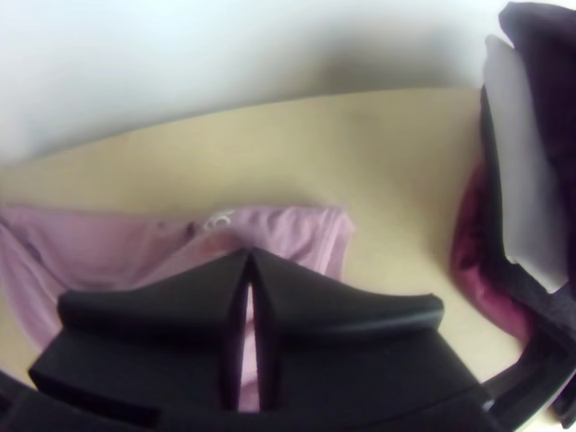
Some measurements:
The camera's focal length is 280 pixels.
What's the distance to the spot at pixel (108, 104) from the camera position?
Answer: Approximately 40.0 centimetres.
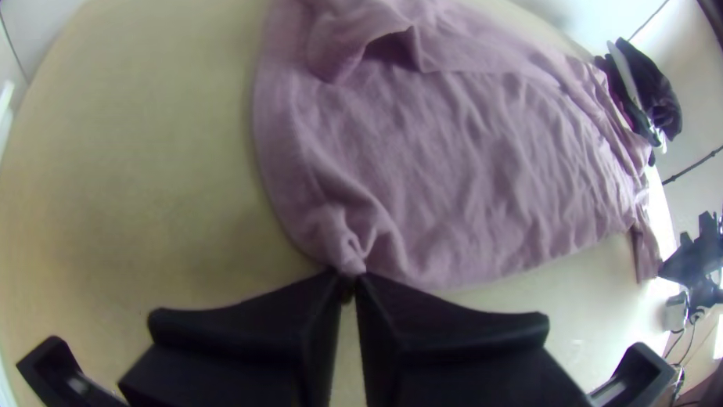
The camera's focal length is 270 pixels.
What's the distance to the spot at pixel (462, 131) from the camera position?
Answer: Approximately 16.2 centimetres.
